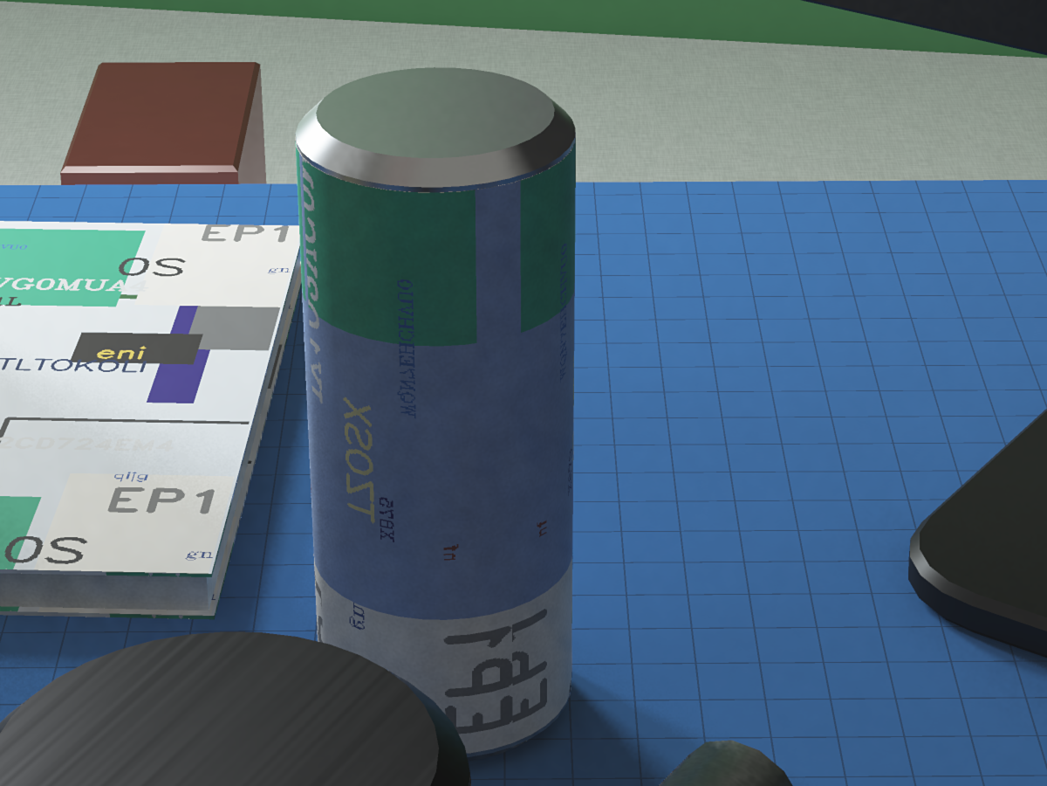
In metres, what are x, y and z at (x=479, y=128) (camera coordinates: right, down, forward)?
(-0.008, -0.049, 0.503)

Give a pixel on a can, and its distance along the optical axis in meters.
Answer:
[443,388], 0.509 meters

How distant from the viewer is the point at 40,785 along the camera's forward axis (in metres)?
0.34

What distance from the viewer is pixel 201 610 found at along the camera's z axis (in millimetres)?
604

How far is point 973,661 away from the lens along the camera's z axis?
587mm

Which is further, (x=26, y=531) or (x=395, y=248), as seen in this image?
(x=26, y=531)

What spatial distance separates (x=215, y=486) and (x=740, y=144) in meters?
2.56

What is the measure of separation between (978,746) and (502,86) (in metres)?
0.17

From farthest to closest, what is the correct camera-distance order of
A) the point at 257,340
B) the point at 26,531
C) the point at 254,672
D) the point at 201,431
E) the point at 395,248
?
the point at 257,340, the point at 201,431, the point at 26,531, the point at 395,248, the point at 254,672

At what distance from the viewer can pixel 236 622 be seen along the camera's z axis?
60.1 centimetres

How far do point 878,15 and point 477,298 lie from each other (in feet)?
0.60

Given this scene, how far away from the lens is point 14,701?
0.57 meters

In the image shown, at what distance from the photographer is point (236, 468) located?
638 mm

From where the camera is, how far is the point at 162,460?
64.1 cm

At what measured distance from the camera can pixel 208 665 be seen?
1.208 feet

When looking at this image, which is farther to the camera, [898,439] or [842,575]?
[898,439]

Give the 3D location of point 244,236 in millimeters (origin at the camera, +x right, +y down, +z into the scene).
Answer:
(-77, -43, 752)

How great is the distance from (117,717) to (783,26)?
313.3 cm
